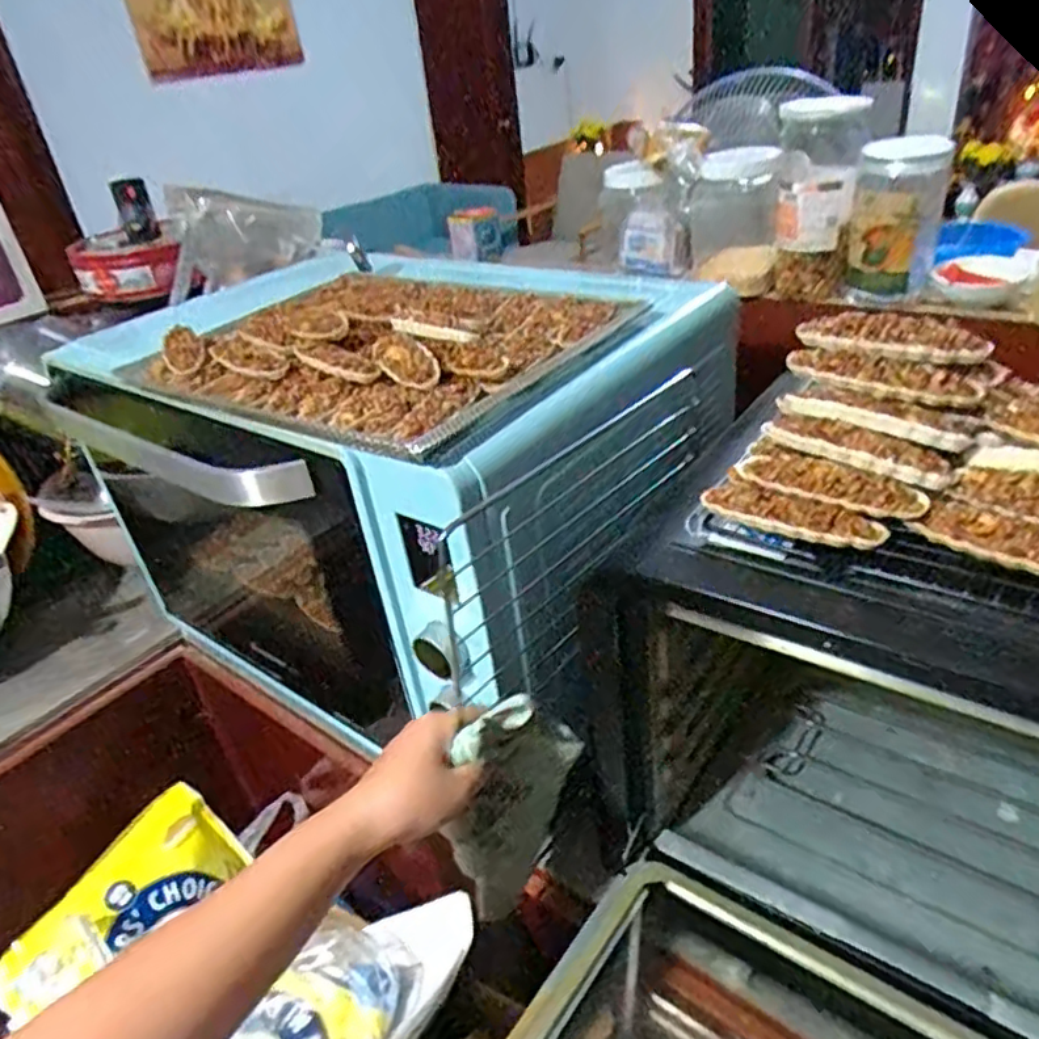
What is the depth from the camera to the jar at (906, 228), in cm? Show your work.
Opposite edges: (914, 134), (885, 301)
Physical size across the line of sight ≈ 17.5 cm
Size in the image = √((914 − 885)² + (301 − 134)²) = 169 px
Focal length ≈ 750 px
Depth = focal length × physical size ÷ size in the image = 750 × 17.5 ÷ 169 = 77.7 cm
